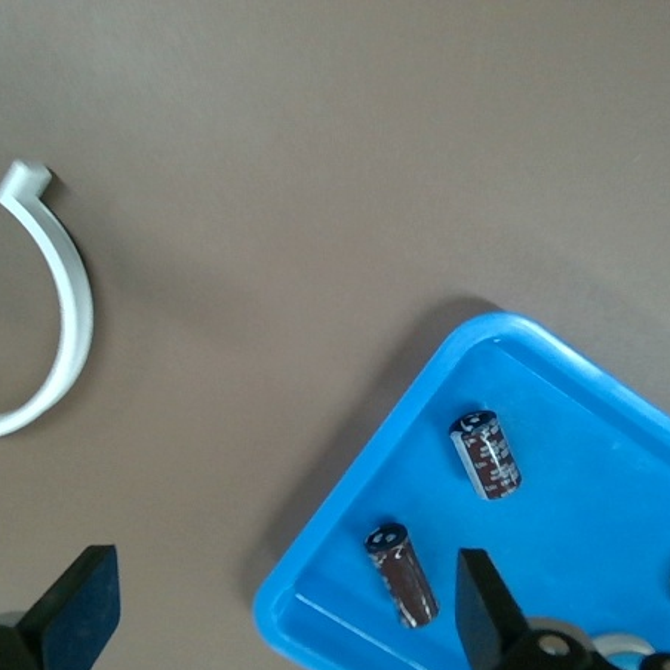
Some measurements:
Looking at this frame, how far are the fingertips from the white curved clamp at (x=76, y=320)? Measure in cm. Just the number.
22.8
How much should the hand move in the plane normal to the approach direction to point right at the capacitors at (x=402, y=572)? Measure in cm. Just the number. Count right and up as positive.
(+5.9, -8.6)
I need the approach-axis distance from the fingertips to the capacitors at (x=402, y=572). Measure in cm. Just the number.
18.7
